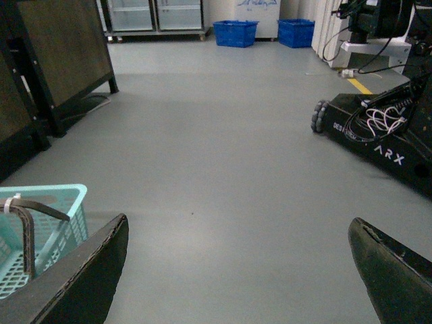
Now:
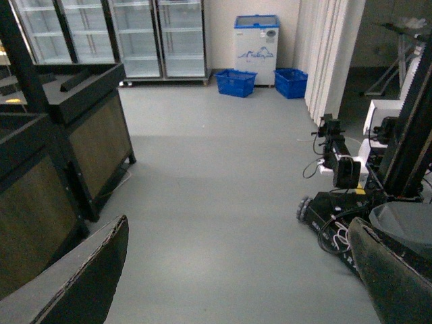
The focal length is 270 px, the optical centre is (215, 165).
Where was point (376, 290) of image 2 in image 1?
on the gripper
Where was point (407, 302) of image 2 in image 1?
on the gripper
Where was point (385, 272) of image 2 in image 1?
on the gripper
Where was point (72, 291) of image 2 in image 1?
on the gripper
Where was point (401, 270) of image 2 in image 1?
on the gripper
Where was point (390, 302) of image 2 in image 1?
on the gripper
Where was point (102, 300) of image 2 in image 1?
on the gripper
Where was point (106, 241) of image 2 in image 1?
on the gripper
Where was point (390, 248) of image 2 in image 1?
on the gripper
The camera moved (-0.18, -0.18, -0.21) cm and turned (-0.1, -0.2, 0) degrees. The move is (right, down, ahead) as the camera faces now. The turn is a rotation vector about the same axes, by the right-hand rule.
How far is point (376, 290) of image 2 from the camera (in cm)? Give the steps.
In image 1: it moves with the camera, so can't triangulate
Estimated depth: about 8.6 cm
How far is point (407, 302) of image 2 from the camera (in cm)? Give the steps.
In image 1: it moves with the camera, so can't triangulate
Estimated depth: about 7.4 cm
